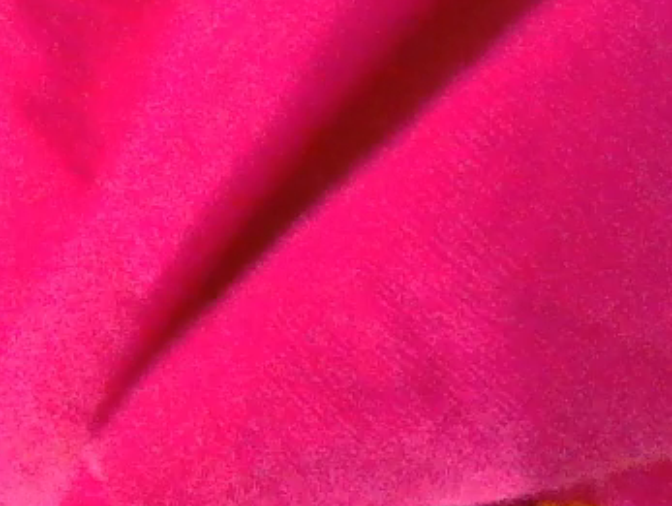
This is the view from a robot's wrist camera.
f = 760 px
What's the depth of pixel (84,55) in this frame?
9.2 centimetres
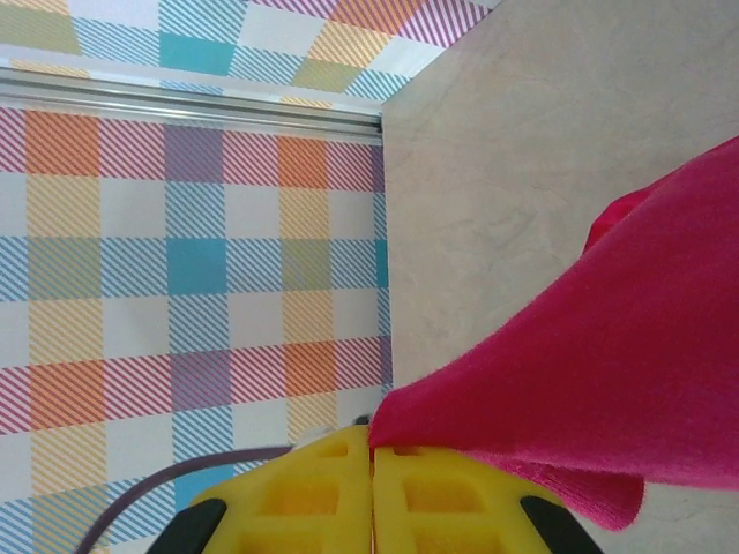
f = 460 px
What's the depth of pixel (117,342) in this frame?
64.4 centimetres
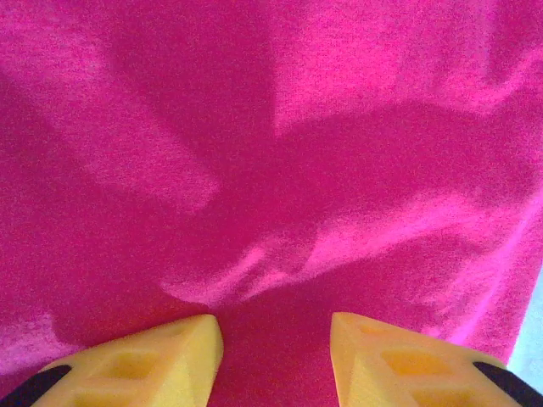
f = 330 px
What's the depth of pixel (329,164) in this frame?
8.3 centimetres
